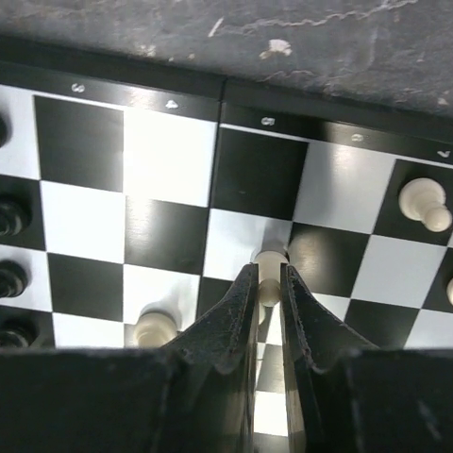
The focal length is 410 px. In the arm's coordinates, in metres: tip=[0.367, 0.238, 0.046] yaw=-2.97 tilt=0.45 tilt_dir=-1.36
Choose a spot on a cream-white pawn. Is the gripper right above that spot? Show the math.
Cream-white pawn: at (270, 279)
Where the gripper would land: (270, 254)
Gap right in the picture ≈ 0.001 m
Gap up in the picture ≈ 0.001 m
Picture right, in the arm's axes = (cos(yaw), sin(yaw)) = (cos(-2.97), sin(-2.97)) = (-0.985, -0.171)
Picture up, in the arm's axes = (-sin(yaw), cos(yaw)) = (0.171, -0.985)
Move = gap right * picture right + gap up * picture up = 0.001 * (-0.985, -0.171) + 0.001 * (0.171, -0.985) = (-0.001, -0.001) m
Goal = tip + move = (0.367, 0.238) + (-0.001, -0.001) = (0.366, 0.237) m
Length of the move = sqrt((-0.001)^2 + (-0.001)^2) = 0.001 m
Lined up (within 0.02 m)? 0.001 < 0.02, so yes
